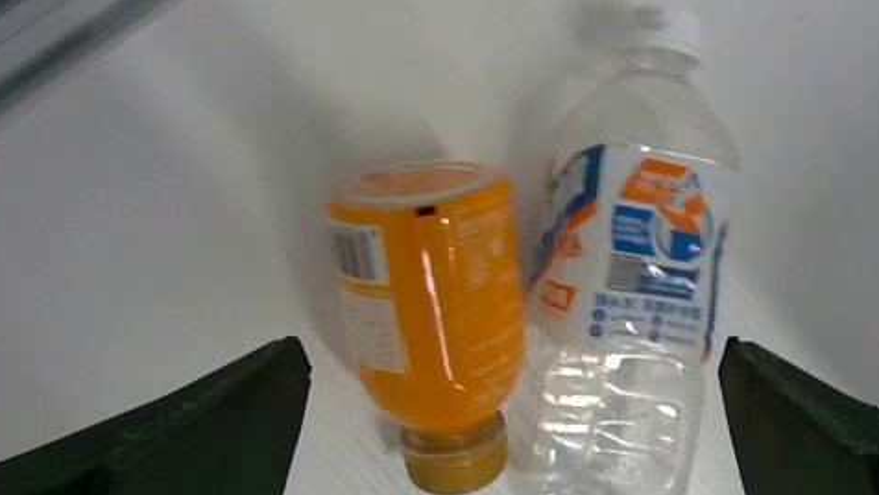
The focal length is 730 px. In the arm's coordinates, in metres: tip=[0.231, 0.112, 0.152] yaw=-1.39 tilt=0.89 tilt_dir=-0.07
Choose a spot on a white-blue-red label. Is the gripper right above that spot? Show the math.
White-blue-red label: at (634, 224)
Where the gripper would land: (444, 317)
Error right in the picture ~ 0.066 m
Error up in the picture ~ 0.031 m
Picture right, in the arm's axes = (cos(yaw), sin(yaw)) = (cos(-1.39), sin(-1.39)) = (0.180, -0.984)
Picture up, in the arm's axes = (-sin(yaw), cos(yaw)) = (0.984, 0.180)
Move = error right * picture right + error up * picture up = 0.066 * (0.180, -0.984) + 0.031 * (0.984, 0.180) = (0.042, -0.059) m
New position = tip + move = (0.231, 0.112) + (0.042, -0.059) = (0.273, 0.053) m
Distance to move = sqrt(0.042**2 + (-0.059)**2) = 0.072 m
Lined up (within 0.02 m)? 0.072 >= 0.02, so no
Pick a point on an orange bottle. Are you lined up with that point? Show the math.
Orange bottle: at (423, 239)
Where the gripper would land: (444, 317)
Error right in the picture ~ -0.008 m
Error up in the picture ~ 0.025 m
Picture right, in the arm's axes = (cos(yaw), sin(yaw)) = (cos(-1.39), sin(-1.39)) = (0.180, -0.984)
Picture up, in the arm's axes = (-sin(yaw), cos(yaw)) = (0.984, 0.180)
Move = error right * picture right + error up * picture up = -0.008 * (0.180, -0.984) + 0.025 * (0.984, 0.180) = (0.023, 0.012) m
New position = tip + move = (0.231, 0.112) + (0.023, 0.012) = (0.254, 0.124) m
Distance to move = sqrt(0.023**2 + 0.012**2) = 0.026 m
Lined up (within 0.02 m)? 0.026 >= 0.02, so no
